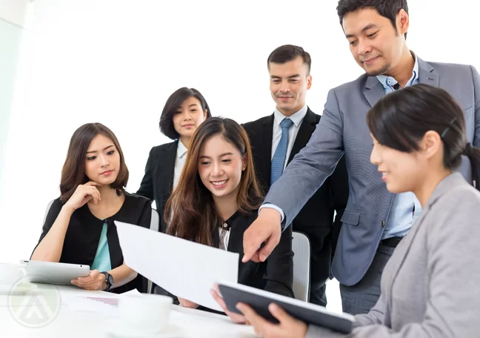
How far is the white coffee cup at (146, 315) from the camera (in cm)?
114.6
